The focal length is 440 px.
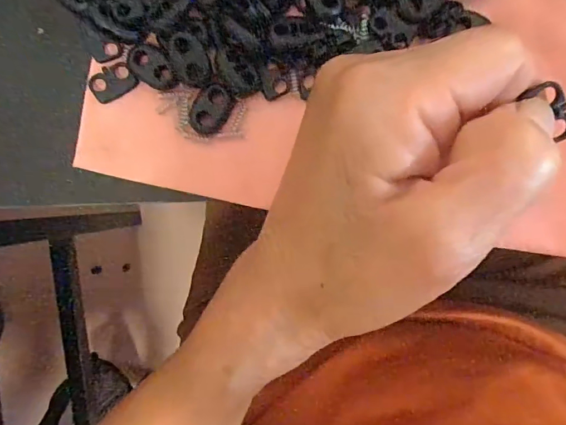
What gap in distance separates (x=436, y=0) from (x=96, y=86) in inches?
5.45

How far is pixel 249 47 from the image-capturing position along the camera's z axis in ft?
0.572

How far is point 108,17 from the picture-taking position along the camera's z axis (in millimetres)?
174

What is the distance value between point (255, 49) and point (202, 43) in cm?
2.1

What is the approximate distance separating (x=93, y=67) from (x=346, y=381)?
214 mm

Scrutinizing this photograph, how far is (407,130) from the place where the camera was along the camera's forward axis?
0.107 m

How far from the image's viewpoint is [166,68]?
178 mm

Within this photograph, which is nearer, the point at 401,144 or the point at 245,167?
the point at 401,144

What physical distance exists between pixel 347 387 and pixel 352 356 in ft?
0.063

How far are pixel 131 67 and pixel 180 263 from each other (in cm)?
12.5

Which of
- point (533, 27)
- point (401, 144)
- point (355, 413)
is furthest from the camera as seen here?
point (355, 413)

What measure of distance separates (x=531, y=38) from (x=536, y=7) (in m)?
0.012

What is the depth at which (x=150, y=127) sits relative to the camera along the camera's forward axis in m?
0.183

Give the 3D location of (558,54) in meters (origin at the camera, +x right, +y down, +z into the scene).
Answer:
(0.108, -0.062, 0.171)

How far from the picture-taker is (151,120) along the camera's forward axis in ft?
0.599

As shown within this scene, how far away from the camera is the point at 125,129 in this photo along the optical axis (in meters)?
0.181

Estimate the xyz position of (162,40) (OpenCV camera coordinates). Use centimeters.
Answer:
(-4.8, -6.8, 17.5)

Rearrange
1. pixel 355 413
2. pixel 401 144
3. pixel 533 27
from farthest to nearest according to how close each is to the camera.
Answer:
1. pixel 355 413
2. pixel 533 27
3. pixel 401 144

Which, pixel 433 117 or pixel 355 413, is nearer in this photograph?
pixel 433 117

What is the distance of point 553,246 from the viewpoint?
17.6 cm

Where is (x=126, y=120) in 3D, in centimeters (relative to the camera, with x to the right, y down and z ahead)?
(-6.4, -3.7, 18.1)

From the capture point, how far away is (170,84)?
18.0 cm

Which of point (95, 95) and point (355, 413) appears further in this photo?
point (355, 413)
